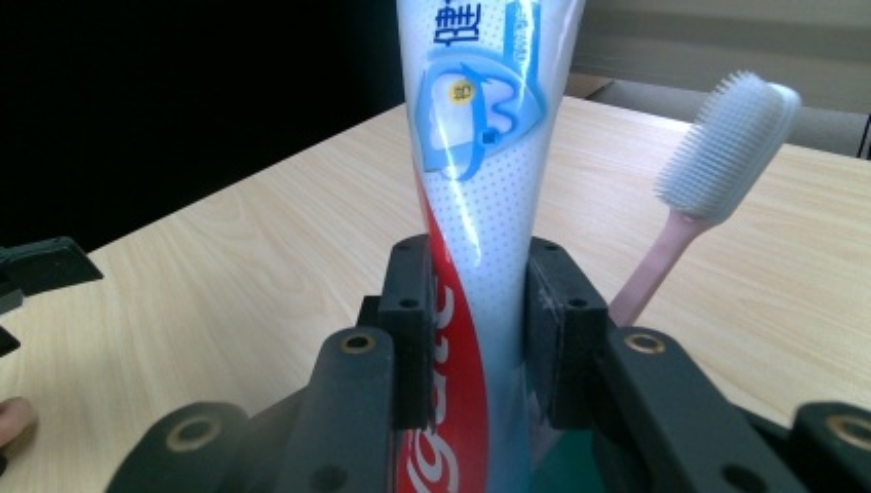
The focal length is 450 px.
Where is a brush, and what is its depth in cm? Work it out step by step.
Position in the image: (744, 120)
Endpoints: (659, 175), (723, 220)
Size in the image = sqrt((723 - 659)^2 + (220 - 175)^2) = 78 px
Actual size: about 1.6 cm
Distance = focal length * actual size / size in the image = 450 * 1.6 / 78 = 9.2 cm
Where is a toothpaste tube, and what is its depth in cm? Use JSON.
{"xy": [487, 48], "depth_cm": 7.9}
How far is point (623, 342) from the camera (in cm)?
7.2
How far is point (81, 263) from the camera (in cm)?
20.5
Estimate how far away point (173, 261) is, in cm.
36.1
